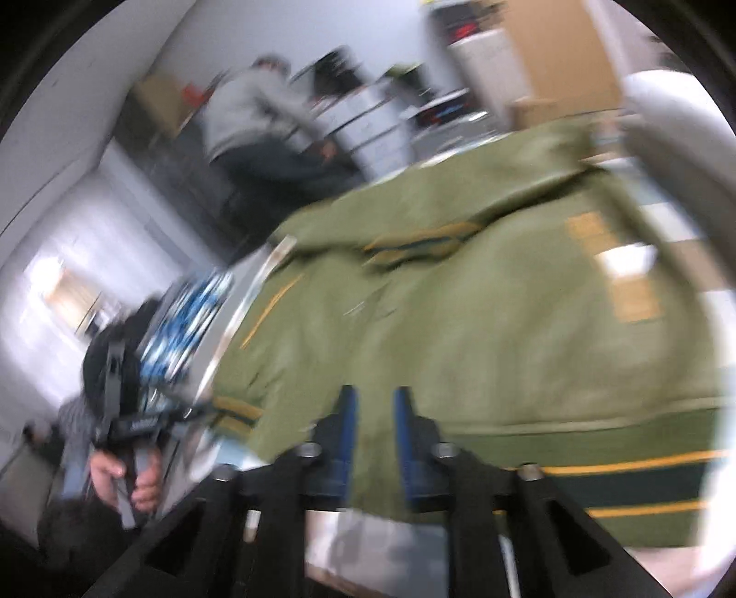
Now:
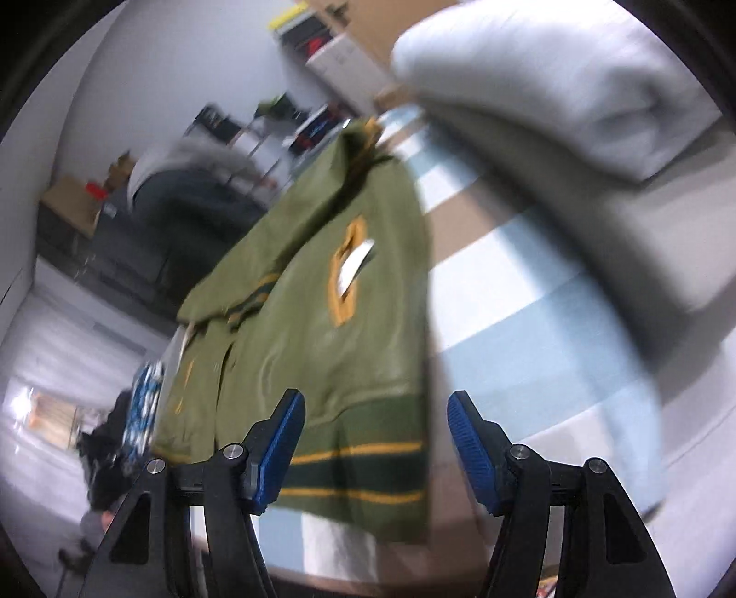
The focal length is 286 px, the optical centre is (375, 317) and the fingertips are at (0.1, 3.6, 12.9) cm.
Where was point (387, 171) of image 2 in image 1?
[614, 183]
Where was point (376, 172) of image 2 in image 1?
[600, 179]
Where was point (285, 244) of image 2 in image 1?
[494, 202]
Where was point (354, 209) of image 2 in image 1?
[582, 203]
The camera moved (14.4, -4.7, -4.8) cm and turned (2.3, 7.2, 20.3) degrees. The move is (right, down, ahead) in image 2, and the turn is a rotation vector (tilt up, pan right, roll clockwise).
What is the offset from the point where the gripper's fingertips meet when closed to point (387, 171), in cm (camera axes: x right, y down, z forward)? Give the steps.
Same point in image 1: (614, 183)
Lens distortion: too large to triangulate
Depth by eye ≈ 27.1 cm
Right of the camera ≈ 1.2 cm
Down from the camera ≈ -15.3 cm
Offset = (right, down, depth) - fingertips = (1.2, -15.3, 27.1) - (0.1, 3.6, 12.9) = (1.1, -18.9, 14.2) cm
Between the fingers? no
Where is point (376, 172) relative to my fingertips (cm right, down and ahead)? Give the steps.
Same point in image 1: (600, 179)
Lens distortion: too large to triangulate
Depth by eye ≈ 28.2 cm
Right of the camera ≈ 0.1 cm
Down from the camera ≈ -15.8 cm
Offset = (right, down, depth) - fingertips = (0.1, -15.8, 28.2) - (0.1, 3.6, 12.9) = (0.0, -19.4, 15.3) cm
Between the fingers? no
